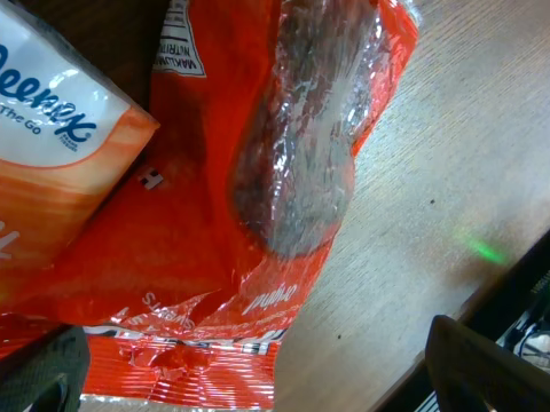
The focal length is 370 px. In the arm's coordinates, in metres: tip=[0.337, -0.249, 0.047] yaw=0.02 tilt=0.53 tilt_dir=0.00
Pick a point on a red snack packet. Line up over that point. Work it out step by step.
Red snack packet: at (188, 268)
Spot straight below the gripper: (240, 317)
Error right in the picture: about -0.011 m
Error up in the picture: about 0.015 m
Picture right, in the arm's axes = (cos(yaw), sin(yaw)) = (cos(0.02), sin(0.02)) = (1.000, 0.020)
Picture up, in the arm's axes = (-sin(yaw), cos(yaw)) = (-0.020, 1.000)
Move = error right * picture right + error up * picture up = -0.011 * (1.000, 0.020) + 0.015 * (-0.020, 1.000) = (-0.011, 0.015) m
New position = tip + move = (0.337, -0.249) + (-0.011, 0.015) = (0.326, -0.234) m
Distance to move = sqrt((-0.011)^2 + 0.015^2) = 0.019 m
Already lined up (within 0.02 m)? 0.019 < 0.02, so yes
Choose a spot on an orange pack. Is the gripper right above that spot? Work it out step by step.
Orange pack: at (21, 135)
Spot straight below the gripper: (240, 317)
Error right in the picture: about -0.039 m
Error up in the picture: about 0.051 m
Picture right, in the arm's axes = (cos(yaw), sin(yaw)) = (cos(0.02), sin(0.02)) = (1.000, 0.020)
Picture up, in the arm's axes = (-sin(yaw), cos(yaw)) = (-0.020, 1.000)
Move = error right * picture right + error up * picture up = -0.039 * (1.000, 0.020) + 0.051 * (-0.020, 1.000) = (-0.040, 0.050) m
New position = tip + move = (0.337, -0.249) + (-0.040, 0.050) = (0.297, -0.199) m
Distance to move = sqrt((-0.040)^2 + 0.050^2) = 0.064 m
Lined up (within 0.02 m)? 0.064 >= 0.02, so no
